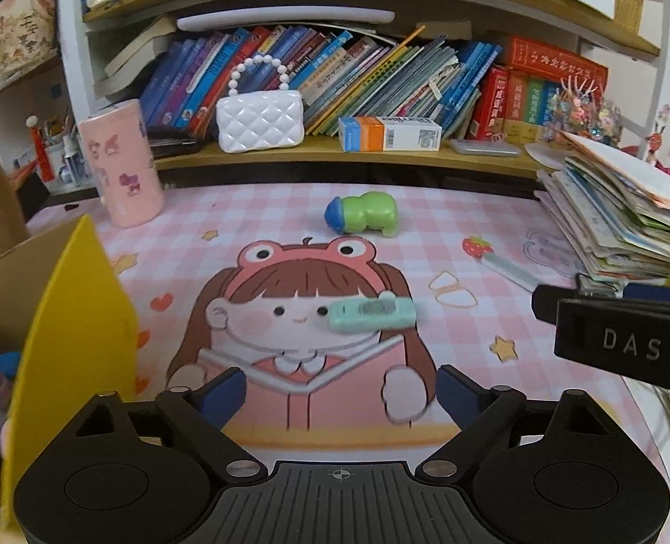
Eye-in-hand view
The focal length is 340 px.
Operator: Of the surface at [147, 371] and the surface at [434, 219], which sits deeper in the scene? Answer in JSON.
Robot: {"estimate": "surface at [434, 219]"}
Operator: Is the surface at [261, 337] in excess of 15cm from the lens? Answer in JSON.
Robot: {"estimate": true}
Operator: what depth is the surface at [449, 281] at
(Unit: cm) Answer in JSON.
Robot: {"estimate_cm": 31.6}
